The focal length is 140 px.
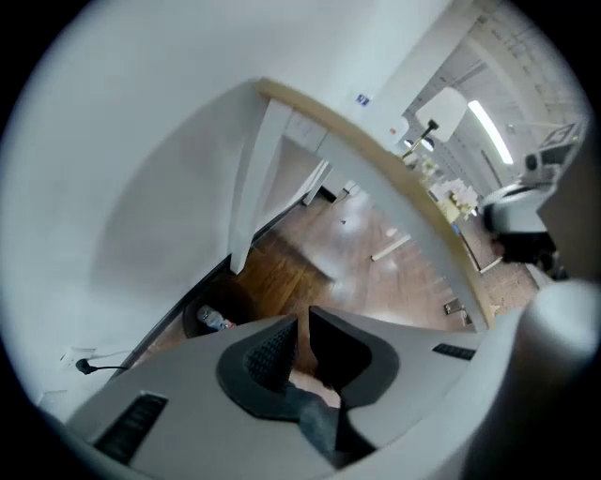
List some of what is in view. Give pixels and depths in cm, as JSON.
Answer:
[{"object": "bin", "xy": [211, 321], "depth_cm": 42.7}]

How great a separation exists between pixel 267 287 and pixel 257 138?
2.254 ft

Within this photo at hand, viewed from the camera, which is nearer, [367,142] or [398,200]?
[367,142]

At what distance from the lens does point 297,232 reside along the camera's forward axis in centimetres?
112.7

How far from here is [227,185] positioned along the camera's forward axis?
0.313m

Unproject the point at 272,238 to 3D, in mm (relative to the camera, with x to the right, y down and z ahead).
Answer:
(-200, 1, 967)

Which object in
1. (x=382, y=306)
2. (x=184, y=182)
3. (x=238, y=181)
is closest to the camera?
(x=184, y=182)

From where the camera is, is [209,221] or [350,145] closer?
[350,145]

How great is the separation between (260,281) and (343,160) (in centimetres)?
70.4

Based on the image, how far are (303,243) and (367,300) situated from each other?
69.8 cm

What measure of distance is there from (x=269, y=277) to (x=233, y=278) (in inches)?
7.82

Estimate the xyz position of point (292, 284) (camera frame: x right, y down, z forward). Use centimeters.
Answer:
(-5.5, 27.7, 82.1)

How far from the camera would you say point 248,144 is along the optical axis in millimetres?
261

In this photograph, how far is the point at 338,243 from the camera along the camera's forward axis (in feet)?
4.290

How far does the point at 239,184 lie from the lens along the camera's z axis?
1.084 feet

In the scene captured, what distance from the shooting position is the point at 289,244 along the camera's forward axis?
1.011 metres

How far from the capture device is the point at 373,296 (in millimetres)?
1084

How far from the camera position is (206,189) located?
257mm
